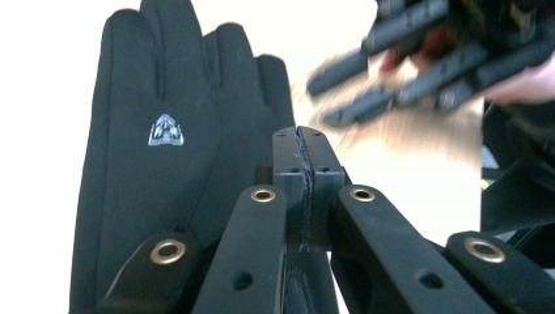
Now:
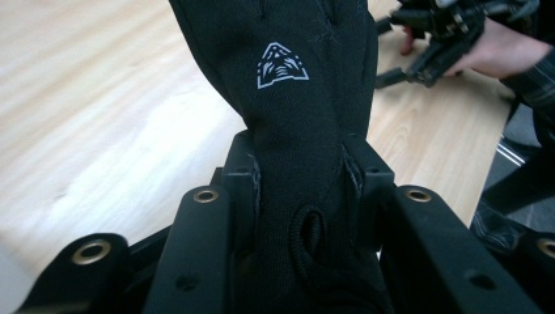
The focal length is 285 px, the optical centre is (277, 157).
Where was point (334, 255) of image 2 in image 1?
moved
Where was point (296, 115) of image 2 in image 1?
moved
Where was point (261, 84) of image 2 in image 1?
moved
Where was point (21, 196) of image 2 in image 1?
out of view
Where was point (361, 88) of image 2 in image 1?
moved
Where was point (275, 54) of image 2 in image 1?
moved
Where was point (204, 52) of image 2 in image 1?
moved
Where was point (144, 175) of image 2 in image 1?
out of view
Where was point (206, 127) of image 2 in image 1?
out of view
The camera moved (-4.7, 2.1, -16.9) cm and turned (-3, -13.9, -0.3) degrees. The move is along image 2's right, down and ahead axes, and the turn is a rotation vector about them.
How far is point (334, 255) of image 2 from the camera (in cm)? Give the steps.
Same point in image 1: it moved, so can't triangulate
Depth by eye ≈ 8.8 cm
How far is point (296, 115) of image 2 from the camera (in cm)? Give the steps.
Same point in image 1: it moved, so can't triangulate
Depth by eye ≈ 9.7 cm
